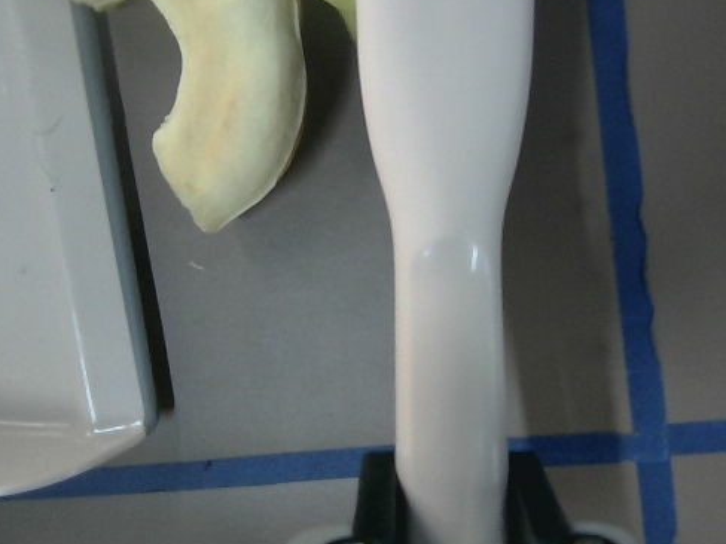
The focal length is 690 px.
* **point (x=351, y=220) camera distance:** 0.210 m
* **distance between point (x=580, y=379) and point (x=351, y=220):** 0.083 m
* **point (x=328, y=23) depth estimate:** 0.202 m
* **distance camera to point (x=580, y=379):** 0.203 m
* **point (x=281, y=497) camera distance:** 0.229 m
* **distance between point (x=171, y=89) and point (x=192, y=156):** 0.026 m
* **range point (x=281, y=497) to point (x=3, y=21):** 0.176 m
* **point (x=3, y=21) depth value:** 0.221 m
